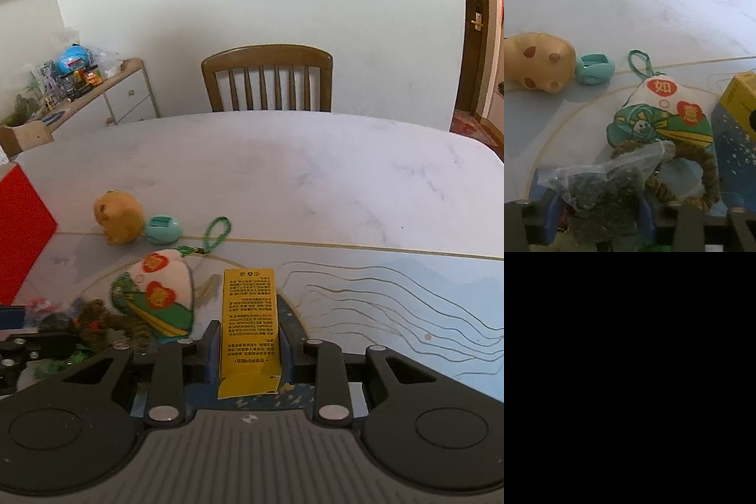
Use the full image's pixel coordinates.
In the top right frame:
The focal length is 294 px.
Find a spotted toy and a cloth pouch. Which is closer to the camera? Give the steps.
Spotted toy: at (534, 62), depth ≈ 22.3 cm
Cloth pouch: at (663, 111), depth ≈ 20.3 cm
Compare the depths: 20.3 < 22.3
Closer: cloth pouch
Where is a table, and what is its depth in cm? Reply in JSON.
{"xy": [647, 11], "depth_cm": 36.4}
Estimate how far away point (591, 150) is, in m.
0.22
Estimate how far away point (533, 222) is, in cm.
9.9
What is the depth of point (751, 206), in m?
0.20
